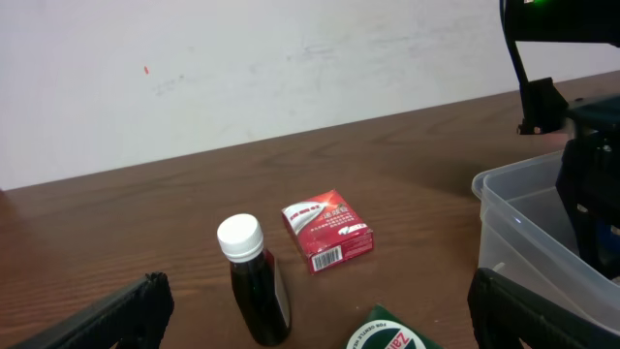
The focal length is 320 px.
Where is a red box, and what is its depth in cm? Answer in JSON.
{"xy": [332, 236], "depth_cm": 31.3}
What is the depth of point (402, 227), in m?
0.354
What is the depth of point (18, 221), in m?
0.496
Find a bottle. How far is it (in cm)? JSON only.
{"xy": [259, 291], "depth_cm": 23.1}
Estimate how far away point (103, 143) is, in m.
0.583
